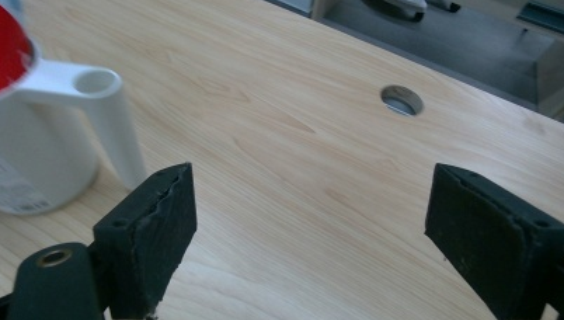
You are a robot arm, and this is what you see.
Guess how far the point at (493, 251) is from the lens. Its depth is about 7.1 cm.
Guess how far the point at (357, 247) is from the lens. Its depth is about 22.3 cm.
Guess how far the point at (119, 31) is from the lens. Its depth is about 34.4 cm.
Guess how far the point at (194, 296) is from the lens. Its depth is about 18.9 cm.
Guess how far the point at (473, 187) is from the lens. Its depth is about 7.8 cm.
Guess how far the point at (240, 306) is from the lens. Its depth is about 18.9 cm.
